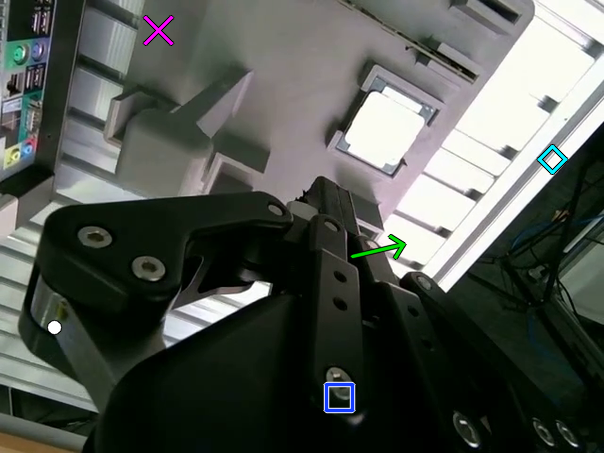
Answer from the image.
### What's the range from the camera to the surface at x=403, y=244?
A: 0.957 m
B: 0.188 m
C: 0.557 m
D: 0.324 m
D

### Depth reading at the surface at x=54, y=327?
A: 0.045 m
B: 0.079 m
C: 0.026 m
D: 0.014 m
B

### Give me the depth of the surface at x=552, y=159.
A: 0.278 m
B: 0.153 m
A

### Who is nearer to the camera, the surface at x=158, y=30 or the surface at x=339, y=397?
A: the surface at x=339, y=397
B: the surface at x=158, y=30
A

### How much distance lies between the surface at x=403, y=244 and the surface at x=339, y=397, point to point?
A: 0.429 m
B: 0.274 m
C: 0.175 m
B

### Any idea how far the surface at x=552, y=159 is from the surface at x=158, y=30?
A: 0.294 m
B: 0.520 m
A

